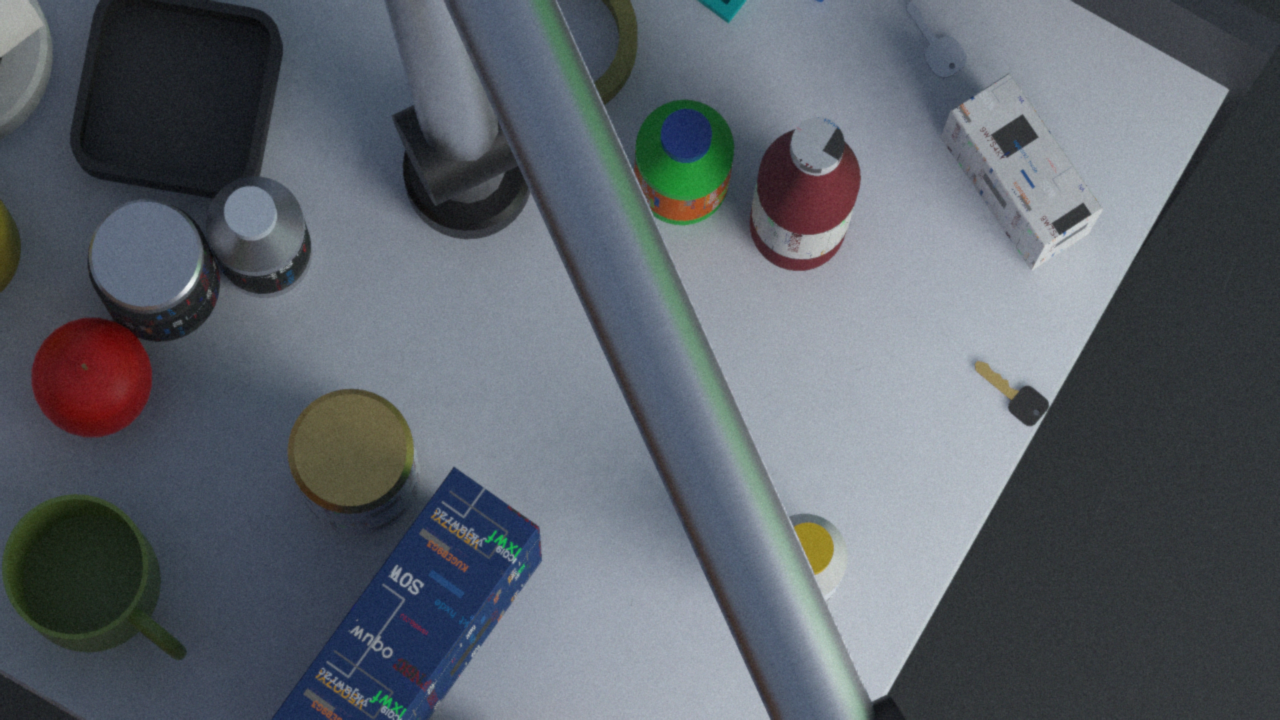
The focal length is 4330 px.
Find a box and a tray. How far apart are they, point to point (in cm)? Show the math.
Box: at (1020, 171), depth ≈ 259.6 cm
Tray: at (176, 94), depth ≈ 267.4 cm
Offset in the image plane ≈ 51.6 cm
Depth offset = 267.4 − 259.6 = 7.8 cm
Distance = √(offset in the image plane² + depth offset²) = √(51.6² + 7.8²) = 52.2 cm
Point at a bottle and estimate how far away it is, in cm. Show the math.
Pixel: (804, 196)
Edges: (757, 180), (853, 207)
Span in the image = √((853 − 757)² + (207 − 180)²) = 100 px
Actual span ≈ 5.8 cm
Distance = focal length × actual span / span in the image = 4330 × 5.8 / 100 = 251.1 cm
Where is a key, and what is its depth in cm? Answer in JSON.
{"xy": [1019, 399], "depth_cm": 264.9}
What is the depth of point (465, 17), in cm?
192.2
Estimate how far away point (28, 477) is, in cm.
263.7
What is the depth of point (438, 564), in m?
2.466
